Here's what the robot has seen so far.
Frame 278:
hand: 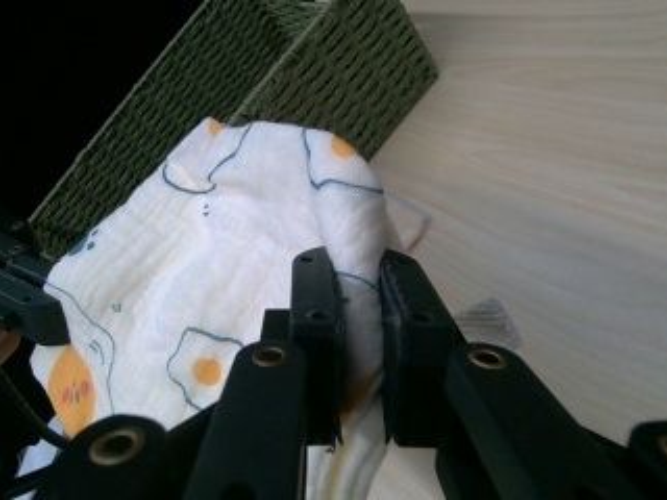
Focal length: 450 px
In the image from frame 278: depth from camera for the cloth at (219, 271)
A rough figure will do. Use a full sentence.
From where the picture was taken, the cloth at (219, 271) is about 14 cm away.
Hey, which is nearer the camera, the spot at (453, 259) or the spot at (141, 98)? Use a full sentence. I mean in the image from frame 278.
Of the spot at (141, 98) and the spot at (453, 259), the one nearer the lens is the spot at (453, 259).
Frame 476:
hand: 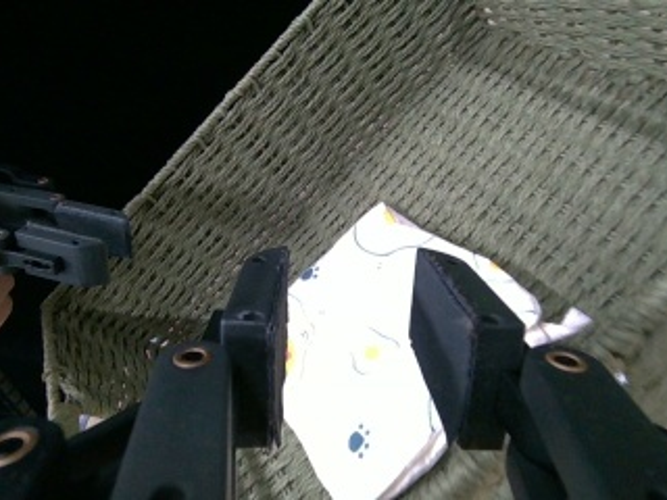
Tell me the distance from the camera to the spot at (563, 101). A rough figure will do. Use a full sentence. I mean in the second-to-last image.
Relative to the camera, the spot at (563, 101) sits at a depth of 32 cm.
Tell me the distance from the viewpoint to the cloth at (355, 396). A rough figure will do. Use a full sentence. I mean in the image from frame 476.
The camera is separated from the cloth at (355, 396) by 26 cm.
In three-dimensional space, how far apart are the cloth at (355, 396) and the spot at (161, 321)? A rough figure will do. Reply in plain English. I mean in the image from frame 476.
Straight-line distance, the cloth at (355, 396) to the spot at (161, 321): 18 cm.
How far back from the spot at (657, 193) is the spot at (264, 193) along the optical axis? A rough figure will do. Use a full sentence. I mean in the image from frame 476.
The depth gap between the spot at (657, 193) and the farther spot at (264, 193) is 10 cm.
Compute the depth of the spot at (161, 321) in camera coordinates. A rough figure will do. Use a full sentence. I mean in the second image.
The distance between the camera and the spot at (161, 321) comes out to 35 cm.
